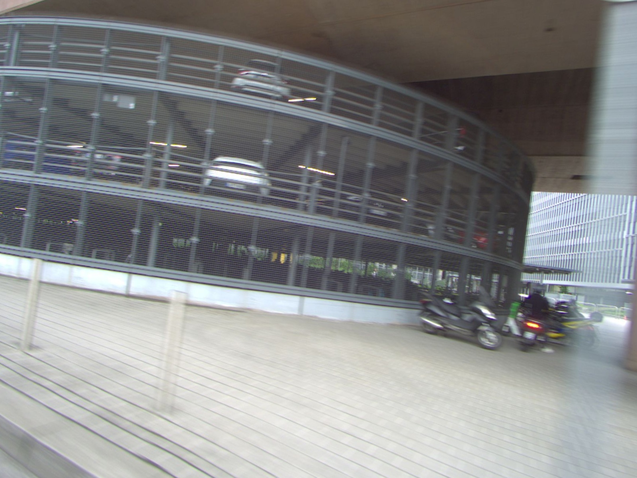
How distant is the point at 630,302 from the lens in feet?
31.8

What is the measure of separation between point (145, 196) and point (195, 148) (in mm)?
6401

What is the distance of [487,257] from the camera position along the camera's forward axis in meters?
13.5

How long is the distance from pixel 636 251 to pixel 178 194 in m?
10.9

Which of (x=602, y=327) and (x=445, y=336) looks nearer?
(x=602, y=327)

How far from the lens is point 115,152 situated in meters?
9.28

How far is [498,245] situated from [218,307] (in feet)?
32.6

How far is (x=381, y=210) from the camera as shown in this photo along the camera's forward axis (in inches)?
438

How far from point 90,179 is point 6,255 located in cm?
285

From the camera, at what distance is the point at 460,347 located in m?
8.95

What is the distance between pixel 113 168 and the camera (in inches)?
409

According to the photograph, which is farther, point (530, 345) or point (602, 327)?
point (530, 345)

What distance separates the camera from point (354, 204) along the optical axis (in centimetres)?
1078

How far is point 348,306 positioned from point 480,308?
10.4ft

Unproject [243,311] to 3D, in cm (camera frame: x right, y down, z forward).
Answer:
(-185, 169, 943)

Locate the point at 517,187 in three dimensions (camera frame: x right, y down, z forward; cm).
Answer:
(731, -182, 1500)

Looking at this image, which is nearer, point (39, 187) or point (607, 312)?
point (607, 312)

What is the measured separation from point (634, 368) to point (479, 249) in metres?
5.13

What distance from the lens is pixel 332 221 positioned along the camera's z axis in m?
10.3

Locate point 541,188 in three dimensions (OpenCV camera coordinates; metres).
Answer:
(13.24, -2.88, 24.41)

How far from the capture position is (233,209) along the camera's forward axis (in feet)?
31.5

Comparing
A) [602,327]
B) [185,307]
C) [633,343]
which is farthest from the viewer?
[633,343]

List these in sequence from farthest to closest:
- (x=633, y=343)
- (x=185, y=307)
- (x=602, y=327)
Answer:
(x=633, y=343) → (x=185, y=307) → (x=602, y=327)
